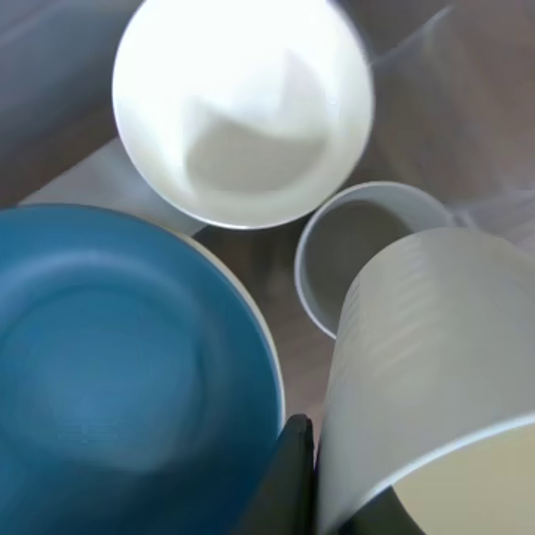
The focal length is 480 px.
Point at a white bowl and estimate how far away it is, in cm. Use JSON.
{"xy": [244, 98], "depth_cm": 26.5}
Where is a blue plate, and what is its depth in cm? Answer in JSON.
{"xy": [66, 387], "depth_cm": 27.5}
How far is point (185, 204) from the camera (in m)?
0.244
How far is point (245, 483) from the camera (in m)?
0.253
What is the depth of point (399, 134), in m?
0.306
